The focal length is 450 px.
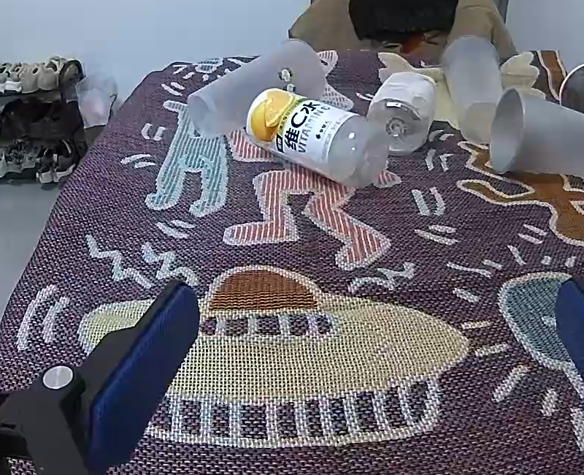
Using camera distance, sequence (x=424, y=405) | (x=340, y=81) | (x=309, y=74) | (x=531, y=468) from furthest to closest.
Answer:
(x=340, y=81)
(x=309, y=74)
(x=424, y=405)
(x=531, y=468)

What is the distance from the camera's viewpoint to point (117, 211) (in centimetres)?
35.8

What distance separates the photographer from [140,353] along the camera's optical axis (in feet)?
0.29

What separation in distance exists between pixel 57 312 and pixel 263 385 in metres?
0.14

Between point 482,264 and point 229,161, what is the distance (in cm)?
25.9

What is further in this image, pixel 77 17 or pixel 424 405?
pixel 77 17

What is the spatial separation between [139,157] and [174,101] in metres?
0.15

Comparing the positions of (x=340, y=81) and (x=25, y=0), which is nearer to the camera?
(x=340, y=81)

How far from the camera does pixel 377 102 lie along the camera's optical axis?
41.9 centimetres

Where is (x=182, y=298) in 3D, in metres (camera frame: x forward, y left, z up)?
(0.112, 0.028, -0.016)

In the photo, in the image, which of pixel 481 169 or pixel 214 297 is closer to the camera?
pixel 214 297

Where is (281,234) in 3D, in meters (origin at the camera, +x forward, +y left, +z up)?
(0.345, 0.008, 0.002)

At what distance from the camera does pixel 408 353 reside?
0.25 metres

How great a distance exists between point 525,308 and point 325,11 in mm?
1043

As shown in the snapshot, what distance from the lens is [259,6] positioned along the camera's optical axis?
1664mm

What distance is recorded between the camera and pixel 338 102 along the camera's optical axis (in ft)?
1.85

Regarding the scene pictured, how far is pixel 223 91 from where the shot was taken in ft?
1.52

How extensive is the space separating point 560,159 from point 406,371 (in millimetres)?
279

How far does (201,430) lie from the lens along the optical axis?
0.22 m

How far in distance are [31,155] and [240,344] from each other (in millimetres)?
1952

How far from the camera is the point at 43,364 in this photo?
0.23 metres

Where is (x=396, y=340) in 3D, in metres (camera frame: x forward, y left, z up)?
(0.258, -0.060, -0.063)

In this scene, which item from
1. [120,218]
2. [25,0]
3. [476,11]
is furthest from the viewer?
[25,0]
